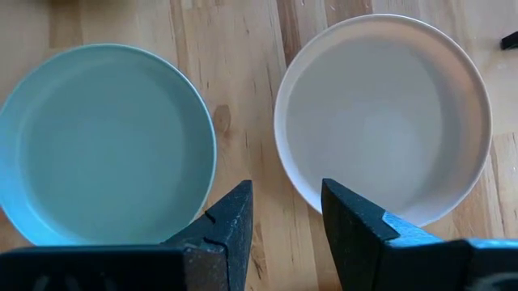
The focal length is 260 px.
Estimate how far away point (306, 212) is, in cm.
23.8
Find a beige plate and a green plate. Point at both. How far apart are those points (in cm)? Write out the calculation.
Beige plate: at (384, 113), depth: about 24.1 cm
Green plate: at (106, 145), depth: about 23.5 cm
Offset in the image plane: about 25.5 cm
Depth offset = 24.1 - 23.5 = 0.6 cm
Distance = sqrt(offset in the image plane^2 + depth offset^2) = sqrt(25.5^2 + 0.6^2) = 25.5 cm
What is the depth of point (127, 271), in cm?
3.5
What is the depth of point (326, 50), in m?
0.242
